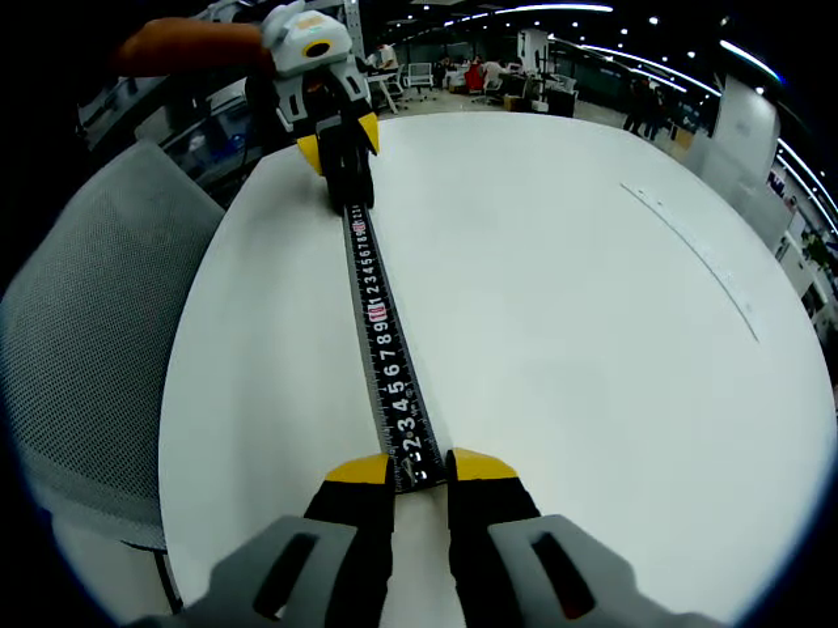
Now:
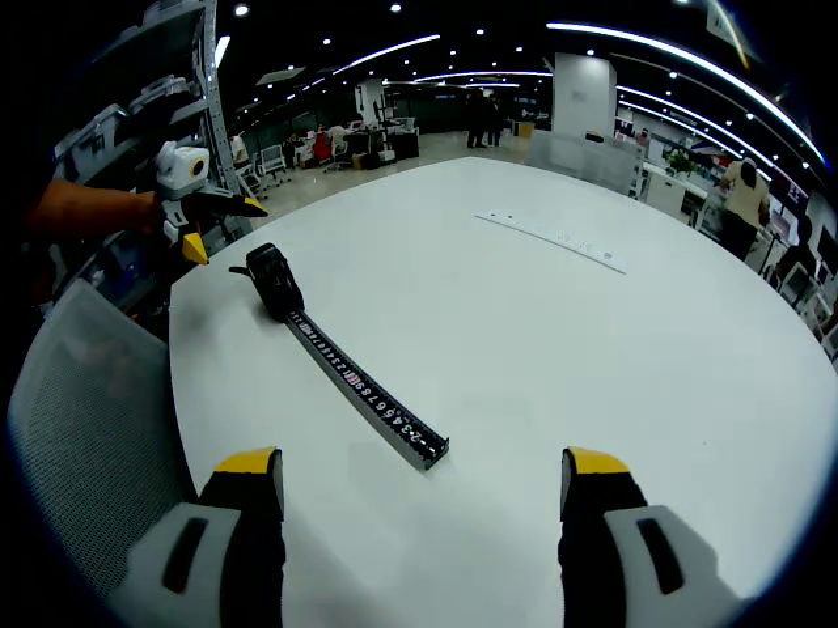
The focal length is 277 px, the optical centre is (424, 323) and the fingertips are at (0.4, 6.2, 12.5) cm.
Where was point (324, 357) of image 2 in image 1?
[357, 271]
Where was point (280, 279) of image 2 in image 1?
[347, 159]
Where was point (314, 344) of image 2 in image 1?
[357, 250]
